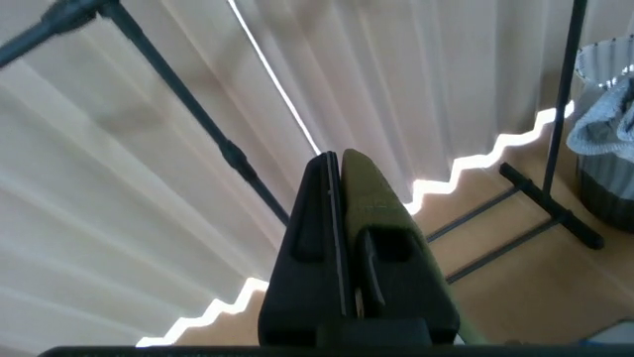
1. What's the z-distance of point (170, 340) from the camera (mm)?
1319mm
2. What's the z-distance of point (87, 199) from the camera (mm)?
858mm
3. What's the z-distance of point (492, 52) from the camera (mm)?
955mm
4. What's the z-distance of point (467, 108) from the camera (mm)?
1072mm
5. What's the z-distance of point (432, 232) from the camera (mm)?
1166mm
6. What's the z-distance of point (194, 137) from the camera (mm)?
833mm
